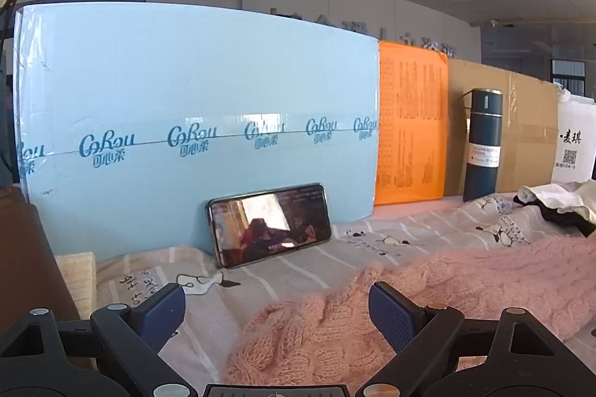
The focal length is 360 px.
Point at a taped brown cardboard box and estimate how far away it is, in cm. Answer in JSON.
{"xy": [531, 127], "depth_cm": 68.9}
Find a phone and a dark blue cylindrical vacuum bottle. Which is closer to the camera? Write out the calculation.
Phone: at (253, 227), depth ≈ 39.4 cm
Dark blue cylindrical vacuum bottle: at (483, 159), depth ≈ 58.8 cm
Depths: 39.4 < 58.8
Answer: phone
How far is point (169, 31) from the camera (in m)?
0.309
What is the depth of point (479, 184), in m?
0.603
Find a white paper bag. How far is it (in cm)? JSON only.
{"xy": [578, 114], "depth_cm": 72.5}
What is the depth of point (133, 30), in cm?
28.9
